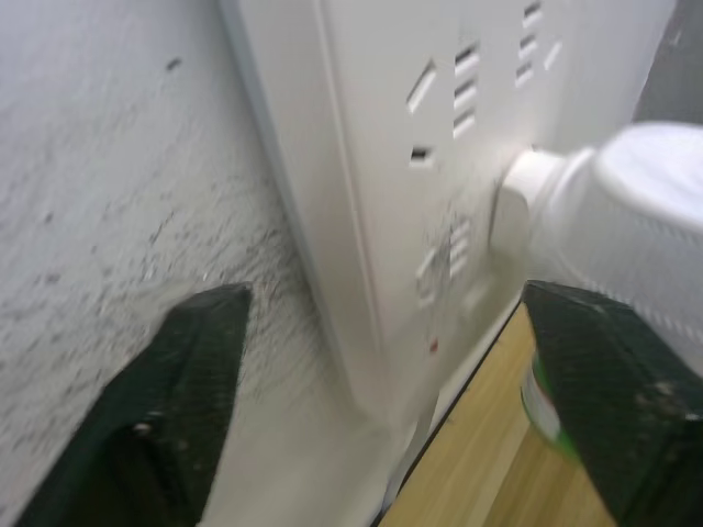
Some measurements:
**Question:** Work out which of the spot at 99,242 and the spot at 455,226 is closer to the camera. Use a full sentence.
**Answer:** Between the spot at 99,242 and the spot at 455,226, the one more in the foreground is the spot at 99,242.

**Question:** How far is the spot at 126,205 from me, looking through this camera? Use a full sentence.
**Answer:** The spot at 126,205 sits 8.0 centimeters from the camera.

**Question:** What's the depth to the spot at 85,145? Use a full sentence.
**Answer:** From where the picture was taken, the spot at 85,145 is about 7.1 centimeters away.

**Question:** How far are the spot at 126,205 and the spot at 85,145 from each other? Use a full sentence.
**Answer:** The spot at 126,205 and the spot at 85,145 sit about 1.3 centimeters from each other.

**Question:** Please determine how far apart the spot at 99,242 and the spot at 138,82 are. Use a full sentence.
**Answer:** In the real scene, the spot at 99,242 and the spot at 138,82 are separated by 2.9 centimeters, point to point.

